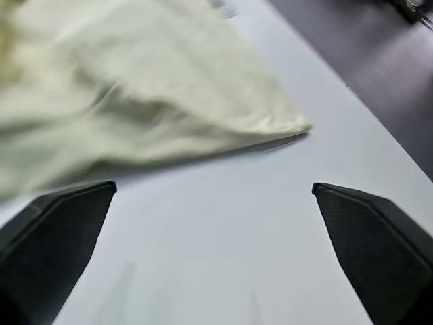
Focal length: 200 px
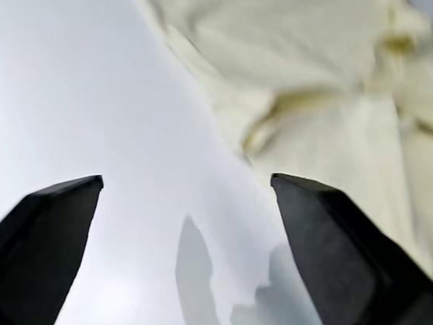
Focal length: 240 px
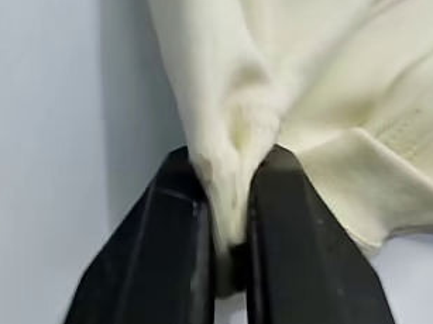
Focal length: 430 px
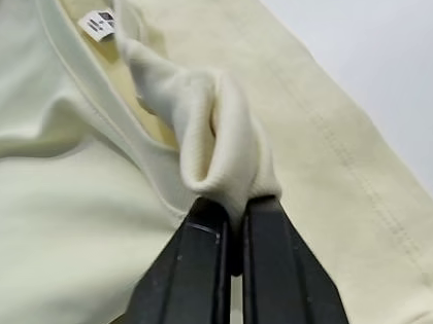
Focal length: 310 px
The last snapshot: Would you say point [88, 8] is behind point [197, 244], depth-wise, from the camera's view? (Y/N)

Y

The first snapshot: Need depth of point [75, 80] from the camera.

Roughly 0.167 m

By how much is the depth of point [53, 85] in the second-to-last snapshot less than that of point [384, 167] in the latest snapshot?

0.038 m

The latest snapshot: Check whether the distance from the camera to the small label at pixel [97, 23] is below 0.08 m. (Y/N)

N

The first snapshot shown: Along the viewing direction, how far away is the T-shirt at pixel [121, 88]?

Roughly 0.171 m

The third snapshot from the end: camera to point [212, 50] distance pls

Roughly 0.250 m

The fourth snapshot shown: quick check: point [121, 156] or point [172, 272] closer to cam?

Point [172, 272]

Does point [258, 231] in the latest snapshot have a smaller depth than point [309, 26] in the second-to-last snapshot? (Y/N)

Y

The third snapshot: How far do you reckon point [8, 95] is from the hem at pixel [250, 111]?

Roughly 0.051 m

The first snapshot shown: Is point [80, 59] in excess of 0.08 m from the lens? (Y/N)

Y

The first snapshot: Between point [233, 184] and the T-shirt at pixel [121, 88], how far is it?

Roughly 0.127 m

